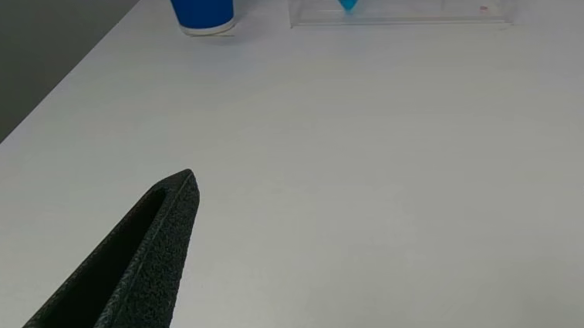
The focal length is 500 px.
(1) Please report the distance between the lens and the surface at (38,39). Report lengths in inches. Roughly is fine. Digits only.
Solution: 34
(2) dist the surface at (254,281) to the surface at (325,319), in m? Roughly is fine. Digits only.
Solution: 0.05
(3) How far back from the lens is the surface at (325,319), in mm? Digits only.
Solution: 250
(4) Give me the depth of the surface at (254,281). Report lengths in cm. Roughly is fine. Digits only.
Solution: 28
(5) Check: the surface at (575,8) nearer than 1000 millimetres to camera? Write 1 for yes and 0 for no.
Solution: 1
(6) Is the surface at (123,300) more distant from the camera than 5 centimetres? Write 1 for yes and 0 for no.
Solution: 1
